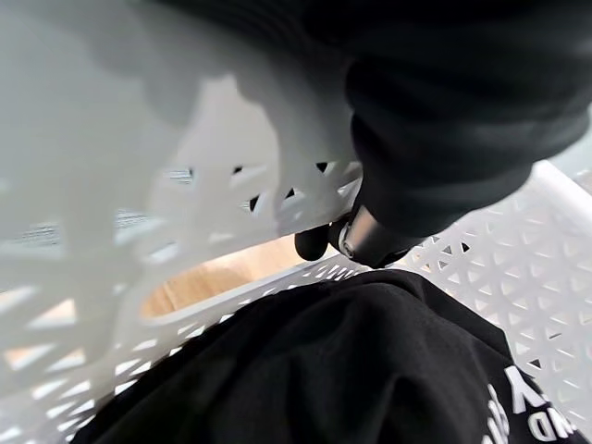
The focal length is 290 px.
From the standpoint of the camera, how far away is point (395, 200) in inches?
3.13

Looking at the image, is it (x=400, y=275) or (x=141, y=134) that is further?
(x=400, y=275)

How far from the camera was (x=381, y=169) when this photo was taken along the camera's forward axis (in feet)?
0.248

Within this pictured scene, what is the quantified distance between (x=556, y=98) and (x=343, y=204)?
0.061 metres

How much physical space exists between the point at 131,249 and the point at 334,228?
2.72 inches

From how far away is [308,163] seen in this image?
3.09 inches

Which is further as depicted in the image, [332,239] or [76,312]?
[332,239]

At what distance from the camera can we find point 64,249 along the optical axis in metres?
0.054

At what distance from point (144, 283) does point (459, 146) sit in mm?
80

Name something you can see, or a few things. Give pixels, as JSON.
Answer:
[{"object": "black garment", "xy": [324, 371]}]

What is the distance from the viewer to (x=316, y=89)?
2.55 inches

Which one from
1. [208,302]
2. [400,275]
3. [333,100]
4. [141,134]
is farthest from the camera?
[400,275]

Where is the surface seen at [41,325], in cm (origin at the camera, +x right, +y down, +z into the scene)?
(-5.5, 1.9, 6.1)

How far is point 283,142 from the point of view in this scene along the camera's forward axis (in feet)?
0.228

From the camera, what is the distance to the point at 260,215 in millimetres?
81

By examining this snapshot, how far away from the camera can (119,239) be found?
60mm

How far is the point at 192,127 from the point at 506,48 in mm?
56

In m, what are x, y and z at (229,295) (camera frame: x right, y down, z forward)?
(-0.029, 0.023, 0.115)
